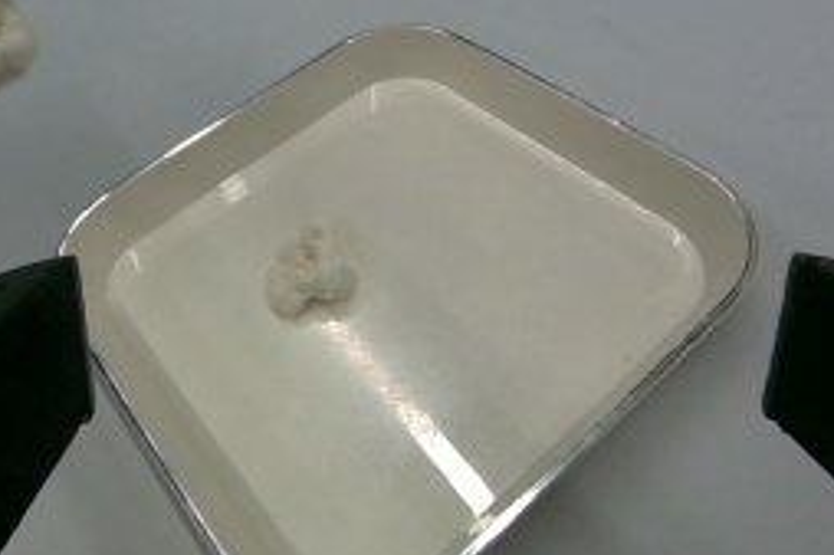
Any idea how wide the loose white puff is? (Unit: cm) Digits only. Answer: 2.4
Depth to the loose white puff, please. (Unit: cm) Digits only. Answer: 19.5
